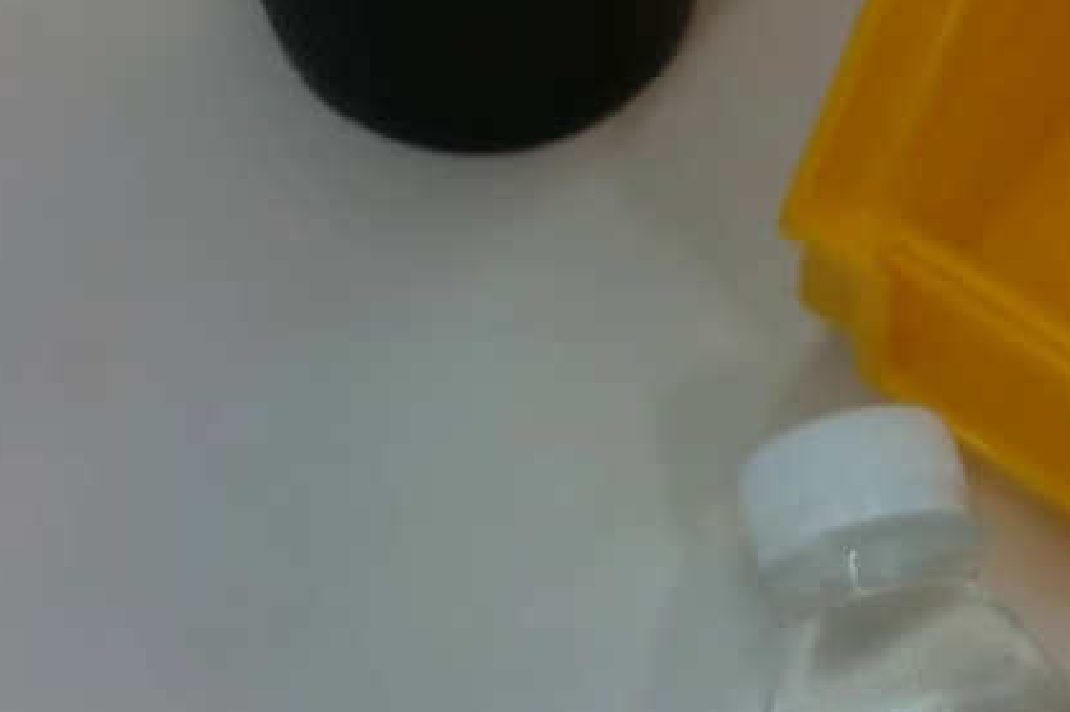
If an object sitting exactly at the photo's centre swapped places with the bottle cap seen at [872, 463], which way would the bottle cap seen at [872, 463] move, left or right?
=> Left
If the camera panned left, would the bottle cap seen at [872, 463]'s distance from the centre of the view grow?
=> Yes
